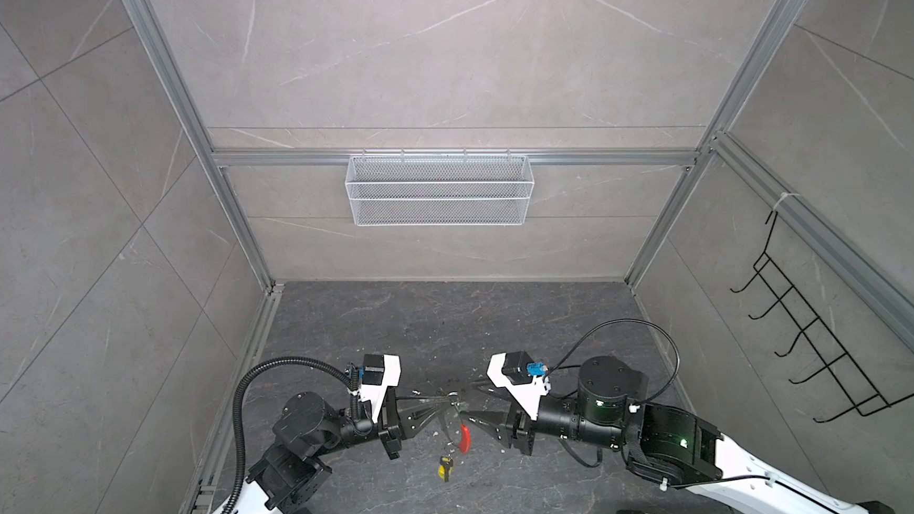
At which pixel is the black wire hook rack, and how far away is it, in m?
(790, 301), 0.734 m
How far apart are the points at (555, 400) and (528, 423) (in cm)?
4.9
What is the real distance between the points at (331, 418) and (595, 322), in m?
0.89
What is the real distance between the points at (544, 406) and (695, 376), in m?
0.73
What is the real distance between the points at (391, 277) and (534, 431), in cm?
86.0
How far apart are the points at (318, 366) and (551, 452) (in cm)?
64.6
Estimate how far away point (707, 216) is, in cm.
94.9
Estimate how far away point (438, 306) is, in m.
1.17
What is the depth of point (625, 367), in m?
0.42
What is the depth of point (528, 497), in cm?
82.0
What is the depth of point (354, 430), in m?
0.53
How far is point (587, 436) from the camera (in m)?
0.47
